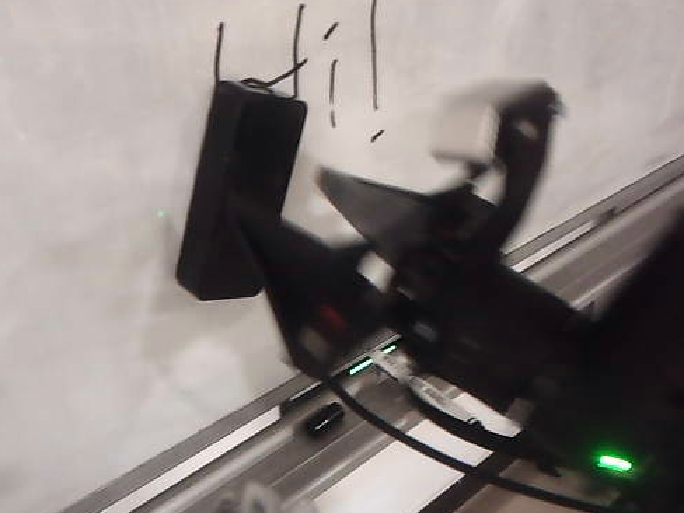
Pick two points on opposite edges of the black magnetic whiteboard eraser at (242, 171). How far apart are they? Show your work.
Physical span ~ 12.5 cm
Opposite edges: (212, 299), (262, 90)
Span in pixels = sqrt((262 - 212)**2 + (299 - 90)**2) = 215 px
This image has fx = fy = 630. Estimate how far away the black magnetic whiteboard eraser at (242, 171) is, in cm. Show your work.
Depth = focal length * physical span / span in pixels = 630 * 12.5 / 215 = 36.6 cm
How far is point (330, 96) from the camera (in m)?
0.395
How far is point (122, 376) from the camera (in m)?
0.397
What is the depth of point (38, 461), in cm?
38.8
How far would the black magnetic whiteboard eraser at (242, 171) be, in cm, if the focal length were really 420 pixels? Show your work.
Depth = focal length * physical span / span in pixels = 420 * 12.5 / 215 = 24.4 cm
